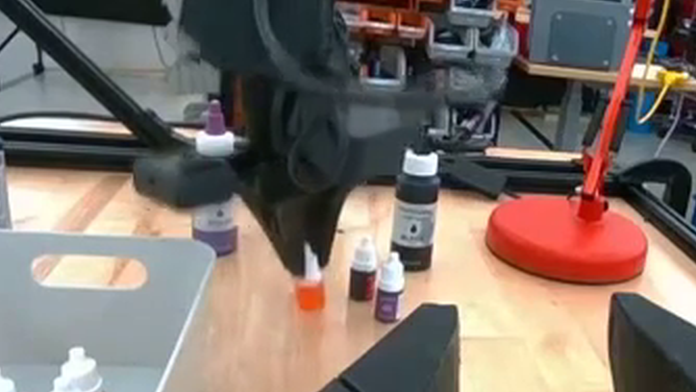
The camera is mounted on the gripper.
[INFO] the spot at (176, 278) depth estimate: 0.384 metres.
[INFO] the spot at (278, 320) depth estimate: 0.461 metres.
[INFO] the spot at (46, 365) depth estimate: 0.396 metres.
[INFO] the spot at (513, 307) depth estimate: 0.492 metres.
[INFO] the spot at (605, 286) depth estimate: 0.529 metres.
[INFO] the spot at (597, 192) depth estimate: 0.568 metres.
